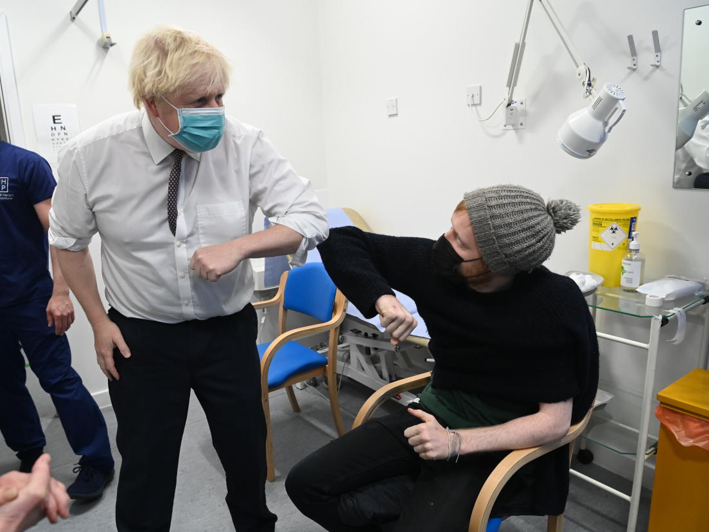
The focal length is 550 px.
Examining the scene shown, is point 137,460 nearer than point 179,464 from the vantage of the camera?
Yes

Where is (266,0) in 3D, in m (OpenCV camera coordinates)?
(-0.52, -1.56, 3.19)

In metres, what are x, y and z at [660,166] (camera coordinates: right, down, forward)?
(1.07, -0.35, 1.93)

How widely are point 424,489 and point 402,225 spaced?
6.22 ft

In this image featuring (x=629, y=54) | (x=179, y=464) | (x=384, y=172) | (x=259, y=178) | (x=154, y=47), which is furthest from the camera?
(x=384, y=172)

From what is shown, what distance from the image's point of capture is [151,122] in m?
1.30

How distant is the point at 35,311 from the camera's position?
2.10 metres

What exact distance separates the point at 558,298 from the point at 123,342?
3.53 feet

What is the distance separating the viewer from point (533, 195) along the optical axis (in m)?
1.29

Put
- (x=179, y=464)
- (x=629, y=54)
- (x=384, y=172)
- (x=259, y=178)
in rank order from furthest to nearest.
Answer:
(x=384, y=172) → (x=179, y=464) → (x=629, y=54) → (x=259, y=178)

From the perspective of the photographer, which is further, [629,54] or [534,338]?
[629,54]

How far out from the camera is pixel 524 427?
1.29 m

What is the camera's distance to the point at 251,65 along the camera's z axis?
3200 millimetres

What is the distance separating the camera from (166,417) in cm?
142

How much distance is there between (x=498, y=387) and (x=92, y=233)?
1108 millimetres

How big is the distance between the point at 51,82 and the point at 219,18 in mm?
966

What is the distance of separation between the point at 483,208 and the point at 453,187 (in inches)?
58.9

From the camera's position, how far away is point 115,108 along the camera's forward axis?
9.35 feet

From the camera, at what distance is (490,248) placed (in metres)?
1.25

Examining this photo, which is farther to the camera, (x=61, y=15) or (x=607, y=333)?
(x=61, y=15)

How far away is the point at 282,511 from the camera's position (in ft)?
6.80

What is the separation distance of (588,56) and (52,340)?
7.68 feet

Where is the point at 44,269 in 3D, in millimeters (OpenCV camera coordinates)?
(-1236, 14, 2152)
